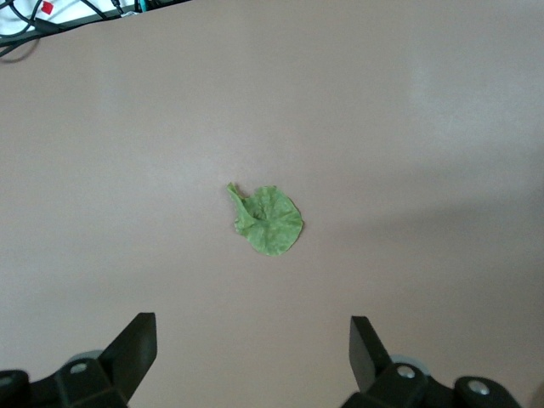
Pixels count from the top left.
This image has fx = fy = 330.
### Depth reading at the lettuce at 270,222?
560 mm

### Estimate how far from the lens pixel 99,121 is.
582 mm

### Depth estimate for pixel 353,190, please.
546 mm

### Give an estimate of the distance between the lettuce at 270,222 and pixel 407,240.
229 mm

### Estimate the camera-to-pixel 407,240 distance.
545 mm

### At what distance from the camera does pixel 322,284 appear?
568 mm

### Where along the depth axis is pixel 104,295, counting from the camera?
616 mm

